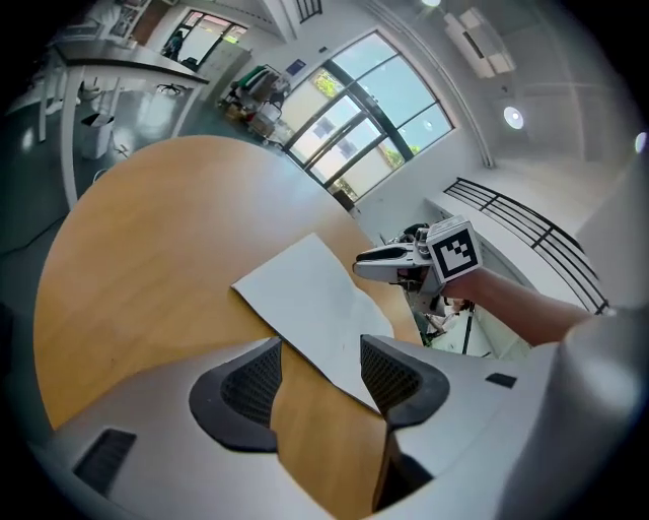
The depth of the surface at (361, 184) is 3.9 meters.
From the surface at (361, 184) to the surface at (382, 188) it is 0.6 meters.
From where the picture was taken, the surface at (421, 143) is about 3.0 meters away.
